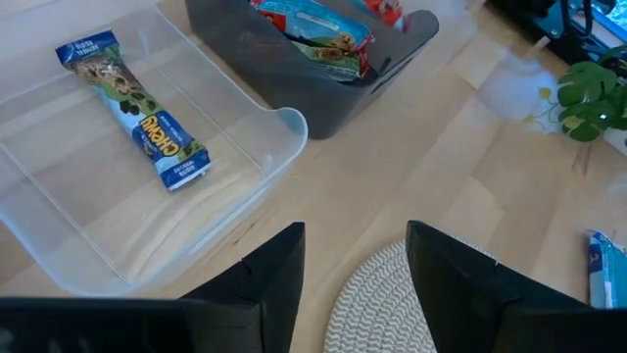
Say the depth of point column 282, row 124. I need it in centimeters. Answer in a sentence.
It's about 27.8 cm away.
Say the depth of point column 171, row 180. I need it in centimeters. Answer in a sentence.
It's about 21.7 cm away.
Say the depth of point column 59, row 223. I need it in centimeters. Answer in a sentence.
It's about 19.8 cm away.
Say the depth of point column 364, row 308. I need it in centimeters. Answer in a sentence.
It's about 22.5 cm away.
